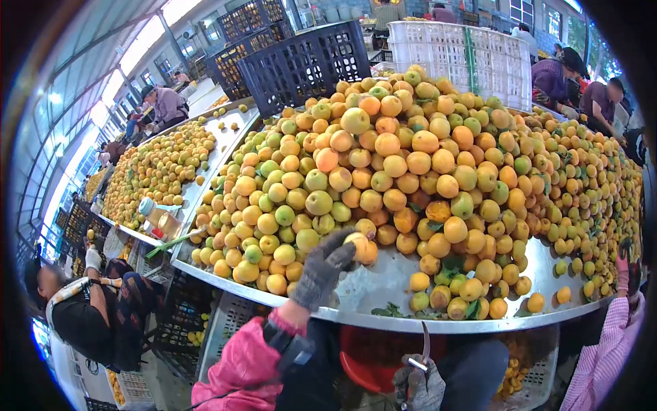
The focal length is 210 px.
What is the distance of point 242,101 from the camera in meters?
1.141

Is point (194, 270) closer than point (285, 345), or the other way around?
point (285, 345)

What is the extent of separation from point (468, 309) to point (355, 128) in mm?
429

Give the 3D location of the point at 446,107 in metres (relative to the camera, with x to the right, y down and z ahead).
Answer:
(0.260, -0.263, 0.399)

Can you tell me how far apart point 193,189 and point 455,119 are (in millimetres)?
1015

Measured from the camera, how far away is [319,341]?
1.269ft

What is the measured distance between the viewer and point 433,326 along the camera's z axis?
1.009ft

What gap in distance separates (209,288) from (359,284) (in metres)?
0.892

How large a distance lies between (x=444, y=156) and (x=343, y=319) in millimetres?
370

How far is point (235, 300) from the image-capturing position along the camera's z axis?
0.702 metres

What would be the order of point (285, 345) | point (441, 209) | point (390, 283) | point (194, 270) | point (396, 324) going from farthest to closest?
1. point (194, 270)
2. point (390, 283)
3. point (441, 209)
4. point (396, 324)
5. point (285, 345)

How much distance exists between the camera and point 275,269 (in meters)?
0.462

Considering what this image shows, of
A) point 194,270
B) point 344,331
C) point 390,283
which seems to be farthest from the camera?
point 344,331

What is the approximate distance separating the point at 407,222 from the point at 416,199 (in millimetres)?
53

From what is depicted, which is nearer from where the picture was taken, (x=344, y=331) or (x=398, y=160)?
(x=398, y=160)

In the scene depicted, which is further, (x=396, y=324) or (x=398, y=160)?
(x=398, y=160)

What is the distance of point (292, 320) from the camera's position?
0.932 ft

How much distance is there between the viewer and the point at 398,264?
0.461 m

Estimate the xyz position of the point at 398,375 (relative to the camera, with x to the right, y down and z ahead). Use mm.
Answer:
(102, 257, 266)

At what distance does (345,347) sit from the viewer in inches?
20.70

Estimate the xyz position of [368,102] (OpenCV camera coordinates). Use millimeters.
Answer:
(67, -245, 395)

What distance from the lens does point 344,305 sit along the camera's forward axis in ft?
1.417

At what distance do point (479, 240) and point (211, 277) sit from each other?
0.633 m
